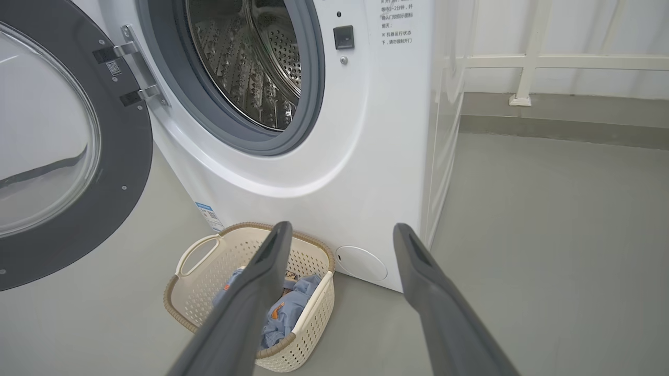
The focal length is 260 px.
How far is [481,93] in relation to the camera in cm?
103.0

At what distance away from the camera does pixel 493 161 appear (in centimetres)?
81.0

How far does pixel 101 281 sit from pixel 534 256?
1.037 m

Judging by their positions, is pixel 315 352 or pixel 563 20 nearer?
pixel 315 352

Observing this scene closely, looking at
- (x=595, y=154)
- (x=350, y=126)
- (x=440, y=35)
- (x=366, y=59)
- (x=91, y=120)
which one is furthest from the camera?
(x=595, y=154)

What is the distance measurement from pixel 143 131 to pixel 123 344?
437 mm

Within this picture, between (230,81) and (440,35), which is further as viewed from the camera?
(230,81)

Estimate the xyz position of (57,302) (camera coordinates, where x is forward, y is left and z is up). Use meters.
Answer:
(0.608, 0.682, -0.286)

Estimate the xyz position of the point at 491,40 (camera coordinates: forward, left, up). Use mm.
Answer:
(873, -539, 500)

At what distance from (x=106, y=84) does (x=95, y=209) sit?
0.211 metres

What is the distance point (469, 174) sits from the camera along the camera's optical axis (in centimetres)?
77.7

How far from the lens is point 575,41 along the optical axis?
2.566ft

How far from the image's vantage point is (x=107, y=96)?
411 millimetres

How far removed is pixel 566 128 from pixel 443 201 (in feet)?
1.771

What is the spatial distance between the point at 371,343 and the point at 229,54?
2.039ft

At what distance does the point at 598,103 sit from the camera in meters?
0.860

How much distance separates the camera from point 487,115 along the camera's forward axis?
90.2 centimetres

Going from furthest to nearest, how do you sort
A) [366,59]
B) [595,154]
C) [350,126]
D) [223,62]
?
1. [595,154]
2. [223,62]
3. [350,126]
4. [366,59]

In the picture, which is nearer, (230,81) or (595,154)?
(230,81)

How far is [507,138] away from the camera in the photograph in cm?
90.5

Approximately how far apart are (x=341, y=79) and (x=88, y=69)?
39.8 cm

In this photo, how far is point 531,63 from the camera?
81.6cm

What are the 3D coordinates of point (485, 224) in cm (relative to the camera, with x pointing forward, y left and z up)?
(61.7, -36.1, -9.0)
